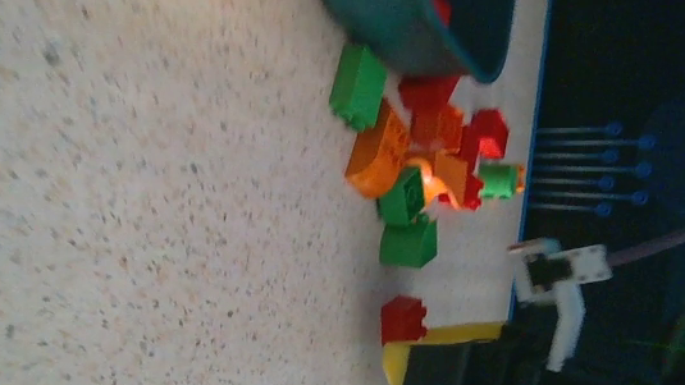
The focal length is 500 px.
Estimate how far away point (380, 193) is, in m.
0.332
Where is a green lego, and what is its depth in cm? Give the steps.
Position in the image: (357, 90)
Opposite edges: (349, 125), (368, 49)
Size in pixels = sqrt((368 - 349)^2 + (125 - 49)^2) = 78 px
Actual size ≈ 4.6 cm
Depth = focal length * actual size / size in pixels = 500 * 4.6 / 78 = 29.5 cm
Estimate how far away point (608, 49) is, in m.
0.674
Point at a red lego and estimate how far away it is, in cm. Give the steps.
Position in the image: (402, 314)
Opposite edges: (380, 320), (423, 318)
Size in pixels = sqrt((423 - 380)^2 + (320 - 318)^2) = 43 px
Actual size ≈ 3.3 cm
Depth = focal length * actual size / size in pixels = 500 * 3.3 / 43 = 38.4 cm
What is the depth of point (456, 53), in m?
0.274
